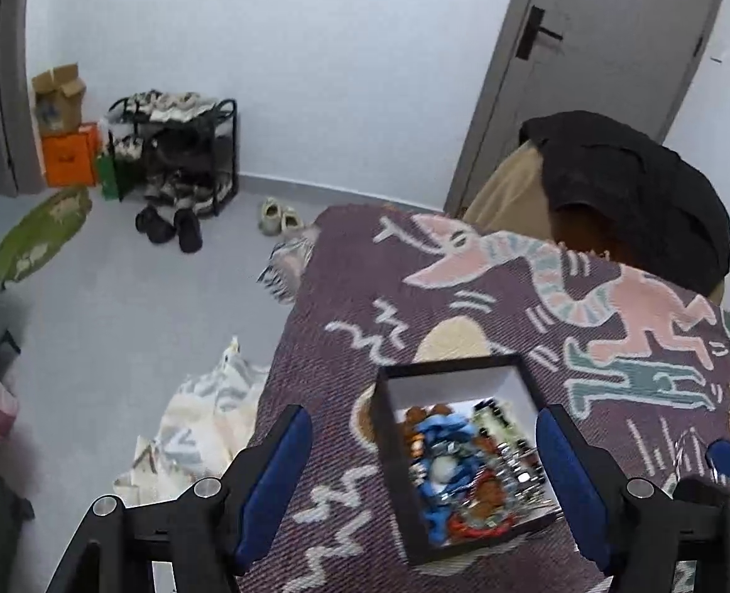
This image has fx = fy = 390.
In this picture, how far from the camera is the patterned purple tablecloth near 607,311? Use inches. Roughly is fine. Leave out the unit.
15
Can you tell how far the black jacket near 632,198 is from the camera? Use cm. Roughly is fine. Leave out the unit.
54
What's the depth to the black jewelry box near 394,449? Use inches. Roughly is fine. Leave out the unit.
8
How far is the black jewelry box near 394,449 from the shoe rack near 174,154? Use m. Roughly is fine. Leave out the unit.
1.69
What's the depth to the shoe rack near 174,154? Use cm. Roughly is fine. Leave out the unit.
147
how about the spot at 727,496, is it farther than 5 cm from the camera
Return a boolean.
true
